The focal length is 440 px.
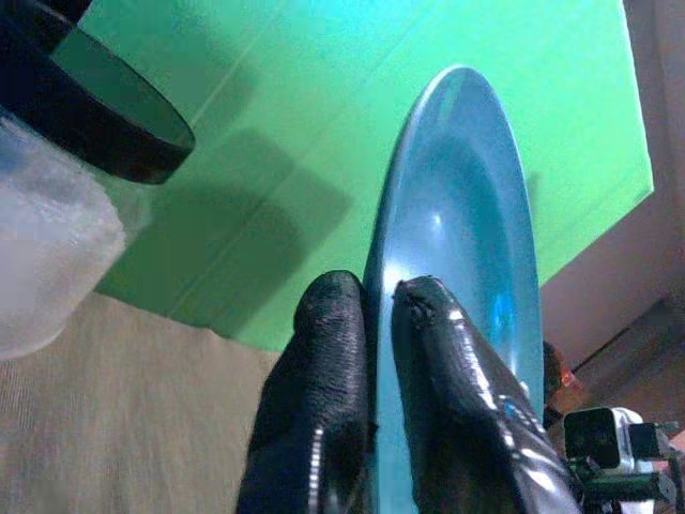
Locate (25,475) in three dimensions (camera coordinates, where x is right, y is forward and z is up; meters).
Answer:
(-0.162, 0.220, -0.111)

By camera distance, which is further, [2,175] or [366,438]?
[2,175]

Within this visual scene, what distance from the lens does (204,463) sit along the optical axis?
12.12 inches

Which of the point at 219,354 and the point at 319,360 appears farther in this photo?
the point at 219,354

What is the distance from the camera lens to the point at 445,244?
191mm

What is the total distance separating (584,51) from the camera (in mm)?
397

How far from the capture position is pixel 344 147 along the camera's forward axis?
350 millimetres

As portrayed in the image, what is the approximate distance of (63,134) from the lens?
0.600 ft

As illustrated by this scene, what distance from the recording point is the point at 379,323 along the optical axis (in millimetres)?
80

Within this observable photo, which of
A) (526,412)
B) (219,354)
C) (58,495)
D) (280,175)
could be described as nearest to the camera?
(526,412)

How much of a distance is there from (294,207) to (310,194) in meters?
0.017

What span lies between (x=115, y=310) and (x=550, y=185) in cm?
46.2

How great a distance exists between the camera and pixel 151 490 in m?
0.263

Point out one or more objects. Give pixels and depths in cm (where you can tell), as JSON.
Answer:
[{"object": "clear jar", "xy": [43, 246]}, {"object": "plate", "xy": [471, 214], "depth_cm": 20.4}]

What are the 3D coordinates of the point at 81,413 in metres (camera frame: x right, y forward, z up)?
(-0.162, 0.266, -0.097)

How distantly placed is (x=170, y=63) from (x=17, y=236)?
13.6 cm

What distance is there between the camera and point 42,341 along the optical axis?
232mm

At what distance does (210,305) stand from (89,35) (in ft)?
0.747
